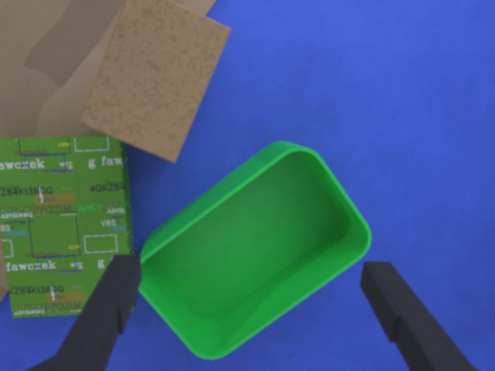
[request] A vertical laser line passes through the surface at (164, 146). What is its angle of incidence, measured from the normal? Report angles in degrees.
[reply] 0
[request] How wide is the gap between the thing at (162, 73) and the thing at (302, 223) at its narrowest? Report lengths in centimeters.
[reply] 4.1
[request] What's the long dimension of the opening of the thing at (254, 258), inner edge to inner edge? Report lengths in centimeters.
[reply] 14.4
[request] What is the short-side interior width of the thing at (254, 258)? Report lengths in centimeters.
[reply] 8.7
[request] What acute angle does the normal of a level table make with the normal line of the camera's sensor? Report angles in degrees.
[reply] 13
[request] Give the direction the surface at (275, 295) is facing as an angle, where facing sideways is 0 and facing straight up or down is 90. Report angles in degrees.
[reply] 0
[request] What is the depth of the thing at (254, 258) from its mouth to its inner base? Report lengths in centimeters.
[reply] 5.2
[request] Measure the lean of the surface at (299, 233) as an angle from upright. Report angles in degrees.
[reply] 90
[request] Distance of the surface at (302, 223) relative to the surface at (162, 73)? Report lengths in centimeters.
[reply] 18.4
